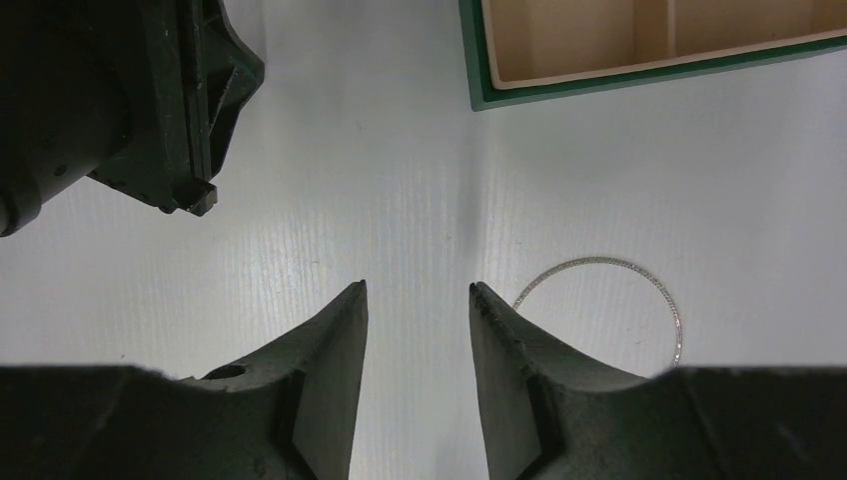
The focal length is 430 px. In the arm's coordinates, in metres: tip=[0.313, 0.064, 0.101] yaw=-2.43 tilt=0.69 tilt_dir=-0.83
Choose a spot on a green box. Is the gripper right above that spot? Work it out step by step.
Green box: at (489, 97)
Where the gripper would land: (422, 238)
Error right in the picture ≈ 0.028 m
Error up in the picture ≈ 0.067 m
Picture right, in the arm's axes = (cos(yaw), sin(yaw)) = (cos(-2.43), sin(-2.43)) = (-0.757, -0.653)
Picture up, in the arm's axes = (-sin(yaw), cos(yaw)) = (0.653, -0.757)
Move = error right × picture right + error up × picture up = 0.028 × (-0.757, -0.653) + 0.067 × (0.653, -0.757) = (0.023, -0.069) m
New position = tip + move = (0.313, 0.064) + (0.023, -0.069) = (0.336, -0.005) m
Distance to move = √(0.023² + (-0.069)²) = 0.073 m
Lined up (within 0.02 m)? 0.073 ≥ 0.02, so no
